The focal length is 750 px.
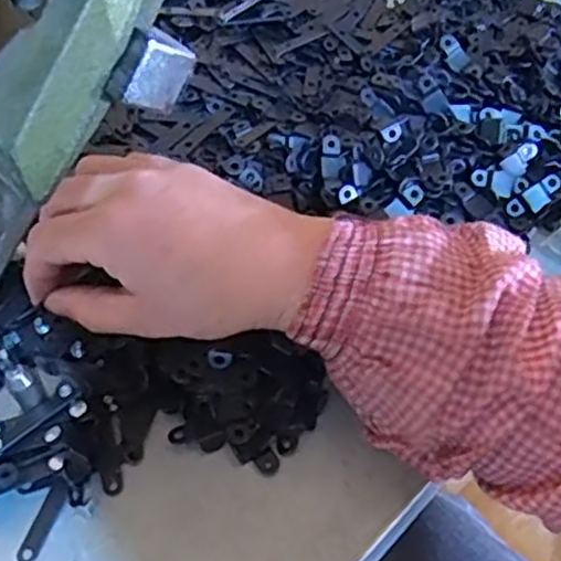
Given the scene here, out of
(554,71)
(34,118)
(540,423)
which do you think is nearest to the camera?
(34,118)

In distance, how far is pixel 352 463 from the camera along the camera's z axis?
13.56 inches

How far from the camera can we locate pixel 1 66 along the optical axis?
218 millimetres

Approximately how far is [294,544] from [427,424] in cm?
8.0

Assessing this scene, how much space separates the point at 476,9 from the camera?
0.522m

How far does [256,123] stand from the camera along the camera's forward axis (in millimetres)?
440

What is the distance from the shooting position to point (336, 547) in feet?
1.057

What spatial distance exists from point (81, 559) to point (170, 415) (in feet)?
0.235

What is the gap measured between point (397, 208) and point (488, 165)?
0.218 feet

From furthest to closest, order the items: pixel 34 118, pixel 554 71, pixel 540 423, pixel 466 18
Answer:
1. pixel 466 18
2. pixel 554 71
3. pixel 540 423
4. pixel 34 118

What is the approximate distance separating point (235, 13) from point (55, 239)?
9.54 inches

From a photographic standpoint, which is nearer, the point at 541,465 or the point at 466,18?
the point at 541,465

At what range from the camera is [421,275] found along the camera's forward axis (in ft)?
1.009

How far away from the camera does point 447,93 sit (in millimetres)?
442

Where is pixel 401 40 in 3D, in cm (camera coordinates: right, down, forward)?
(8.1, -16.1, 49.1)

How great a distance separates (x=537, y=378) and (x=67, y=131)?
0.193 m

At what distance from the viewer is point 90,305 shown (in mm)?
344

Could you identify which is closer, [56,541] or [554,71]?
[56,541]

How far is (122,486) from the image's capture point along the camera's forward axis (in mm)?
344

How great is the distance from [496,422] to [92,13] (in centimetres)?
21.2

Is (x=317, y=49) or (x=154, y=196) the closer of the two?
(x=154, y=196)

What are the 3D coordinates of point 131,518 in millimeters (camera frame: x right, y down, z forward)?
(-65, 104, 334)

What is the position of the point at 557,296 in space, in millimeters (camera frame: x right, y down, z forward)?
(119, 7, 314)
